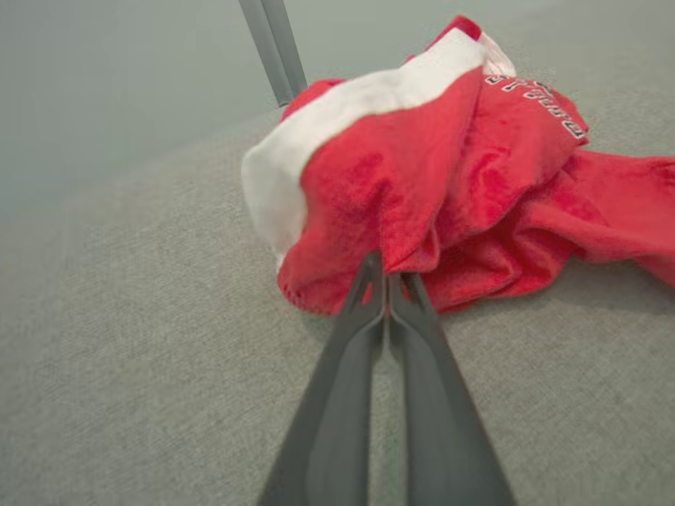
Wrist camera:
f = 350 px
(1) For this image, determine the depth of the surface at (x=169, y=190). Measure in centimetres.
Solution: Approximately 27.6 centimetres
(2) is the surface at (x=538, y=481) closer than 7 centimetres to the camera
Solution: No
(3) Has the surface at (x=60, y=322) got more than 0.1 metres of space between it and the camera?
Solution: Yes
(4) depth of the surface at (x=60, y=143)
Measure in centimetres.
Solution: Approximately 53.7 centimetres
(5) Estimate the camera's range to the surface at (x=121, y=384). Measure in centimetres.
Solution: Approximately 17.4 centimetres
